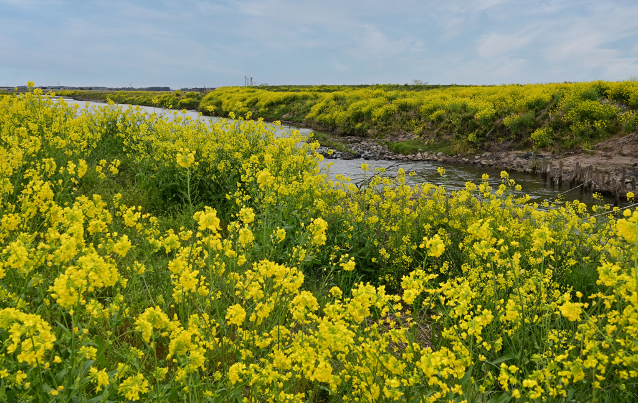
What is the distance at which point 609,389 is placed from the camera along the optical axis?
88.9 inches

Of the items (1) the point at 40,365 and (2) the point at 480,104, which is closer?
(1) the point at 40,365

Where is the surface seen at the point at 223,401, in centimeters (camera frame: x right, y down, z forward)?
(-41, 87, 161)

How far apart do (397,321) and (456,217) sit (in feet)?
5.00

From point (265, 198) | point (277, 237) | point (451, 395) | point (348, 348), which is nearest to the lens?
point (451, 395)

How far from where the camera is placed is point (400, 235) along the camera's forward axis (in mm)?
4164

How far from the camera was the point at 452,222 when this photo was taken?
438 centimetres

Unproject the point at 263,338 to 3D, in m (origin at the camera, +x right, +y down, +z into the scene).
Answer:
(-0.29, 0.72, 1.94)

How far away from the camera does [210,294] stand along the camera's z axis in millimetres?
2090

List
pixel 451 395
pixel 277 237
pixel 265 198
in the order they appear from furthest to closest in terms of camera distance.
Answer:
pixel 265 198 > pixel 277 237 > pixel 451 395

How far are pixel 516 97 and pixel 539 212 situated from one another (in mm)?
18207

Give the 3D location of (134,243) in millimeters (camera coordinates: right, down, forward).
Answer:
(-1849, 424, 3713)

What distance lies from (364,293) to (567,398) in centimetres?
107

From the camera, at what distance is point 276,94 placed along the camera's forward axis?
38969 millimetres

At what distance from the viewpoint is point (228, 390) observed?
63.2 inches

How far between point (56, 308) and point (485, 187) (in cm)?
452

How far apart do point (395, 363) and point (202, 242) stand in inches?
54.6

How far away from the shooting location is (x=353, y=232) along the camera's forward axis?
13.6ft

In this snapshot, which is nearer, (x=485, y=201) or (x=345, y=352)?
(x=345, y=352)

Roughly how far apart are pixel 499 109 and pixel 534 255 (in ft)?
57.4

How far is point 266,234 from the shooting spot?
3.53 metres

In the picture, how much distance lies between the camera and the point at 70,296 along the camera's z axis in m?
1.44

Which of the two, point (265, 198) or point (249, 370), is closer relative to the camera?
point (249, 370)
